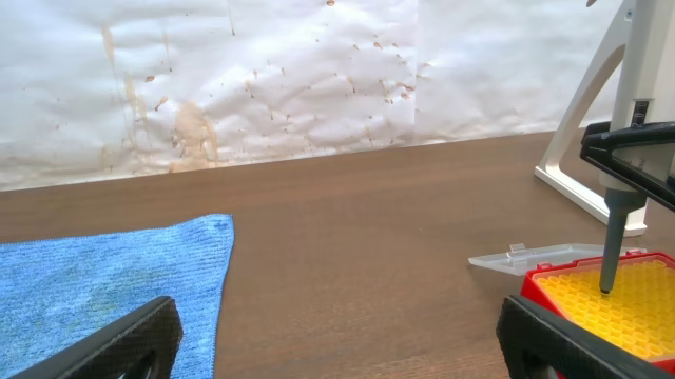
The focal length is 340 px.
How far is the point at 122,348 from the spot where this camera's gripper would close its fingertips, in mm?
51

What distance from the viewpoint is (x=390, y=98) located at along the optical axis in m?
0.607

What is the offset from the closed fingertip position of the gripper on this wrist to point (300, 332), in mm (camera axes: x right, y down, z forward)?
(-27, 88, 201)

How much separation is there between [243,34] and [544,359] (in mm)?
563

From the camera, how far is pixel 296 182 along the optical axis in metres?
0.541

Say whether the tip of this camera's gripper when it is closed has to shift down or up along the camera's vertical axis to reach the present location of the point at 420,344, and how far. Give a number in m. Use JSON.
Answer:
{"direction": "down", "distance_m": 0.092}

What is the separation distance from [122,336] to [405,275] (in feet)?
1.004

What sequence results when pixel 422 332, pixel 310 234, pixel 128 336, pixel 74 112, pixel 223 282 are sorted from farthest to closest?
pixel 74 112, pixel 310 234, pixel 223 282, pixel 422 332, pixel 128 336

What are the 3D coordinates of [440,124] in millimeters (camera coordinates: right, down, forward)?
(208, -125, 645)

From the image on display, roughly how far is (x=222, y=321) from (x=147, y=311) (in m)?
0.245

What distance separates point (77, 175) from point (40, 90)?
0.142 metres

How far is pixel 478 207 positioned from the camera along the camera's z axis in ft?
1.494

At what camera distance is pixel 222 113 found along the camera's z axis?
570 mm

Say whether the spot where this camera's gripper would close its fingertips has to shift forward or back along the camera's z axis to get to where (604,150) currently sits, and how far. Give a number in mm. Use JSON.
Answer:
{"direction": "forward", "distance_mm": 108}

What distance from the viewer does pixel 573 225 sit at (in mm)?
410

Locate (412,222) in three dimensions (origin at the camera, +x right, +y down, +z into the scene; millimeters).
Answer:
(104, 40, 433)

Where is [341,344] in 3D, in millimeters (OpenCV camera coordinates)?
(9, 129, 285)

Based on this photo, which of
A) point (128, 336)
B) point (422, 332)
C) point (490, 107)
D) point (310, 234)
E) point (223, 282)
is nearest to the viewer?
point (128, 336)

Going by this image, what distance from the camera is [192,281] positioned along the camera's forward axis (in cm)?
35.3

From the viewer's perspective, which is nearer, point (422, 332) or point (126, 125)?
point (422, 332)

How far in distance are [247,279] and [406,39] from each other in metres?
0.460

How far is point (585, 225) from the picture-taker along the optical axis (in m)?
0.409

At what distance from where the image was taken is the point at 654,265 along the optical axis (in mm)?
267

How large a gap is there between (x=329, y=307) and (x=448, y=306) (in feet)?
0.360

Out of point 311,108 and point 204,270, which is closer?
point 204,270

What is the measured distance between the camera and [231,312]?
320 millimetres

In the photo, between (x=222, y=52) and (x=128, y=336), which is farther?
(x=222, y=52)
